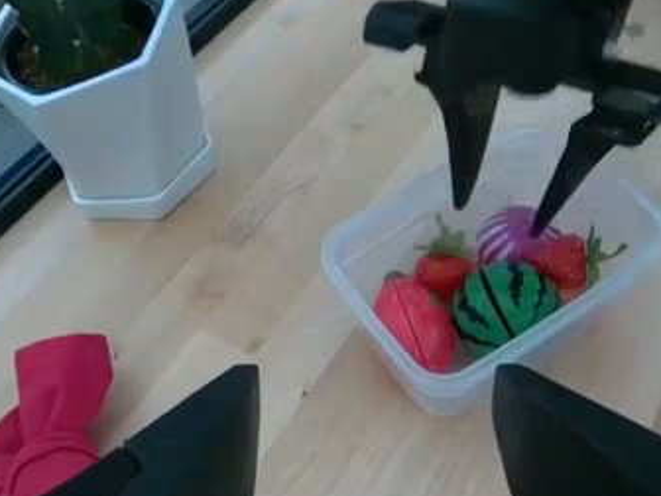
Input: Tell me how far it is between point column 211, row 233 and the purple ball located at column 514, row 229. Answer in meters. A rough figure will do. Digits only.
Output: 0.23
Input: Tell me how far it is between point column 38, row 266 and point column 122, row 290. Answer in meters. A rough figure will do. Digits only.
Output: 0.08
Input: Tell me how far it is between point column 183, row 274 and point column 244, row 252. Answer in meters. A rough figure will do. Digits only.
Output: 0.05
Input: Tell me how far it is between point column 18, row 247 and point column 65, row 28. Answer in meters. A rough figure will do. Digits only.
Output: 0.20
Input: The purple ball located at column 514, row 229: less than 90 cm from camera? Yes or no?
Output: Yes.
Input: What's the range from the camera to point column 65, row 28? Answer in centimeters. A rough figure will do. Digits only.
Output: 40
